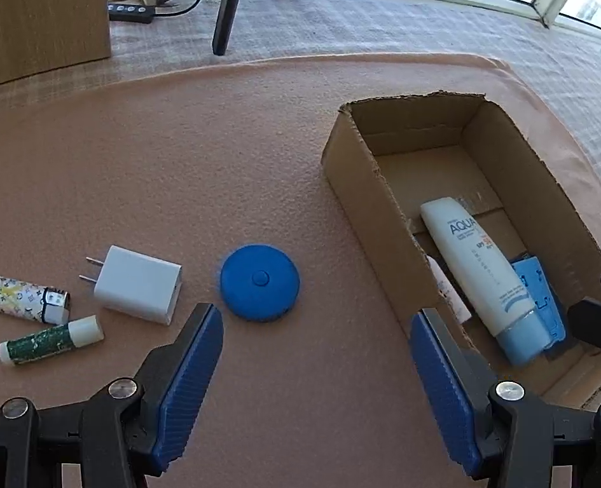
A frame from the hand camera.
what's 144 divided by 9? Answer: It's 16
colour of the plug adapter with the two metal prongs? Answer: The plug adapter is white.
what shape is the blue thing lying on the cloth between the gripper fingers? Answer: It's round, like a disc.
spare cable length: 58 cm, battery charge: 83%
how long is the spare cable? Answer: The spare cable is 58 cm long.
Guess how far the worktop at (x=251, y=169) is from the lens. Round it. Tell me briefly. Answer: Approximately 0.29 metres.
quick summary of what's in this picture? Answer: A gripper with blue-padded fingers is over a pinkish cloth-covered surface with a plug adapter, a round blue item, two small tubes and an open cardboard box holding a white and blue tube and other items.
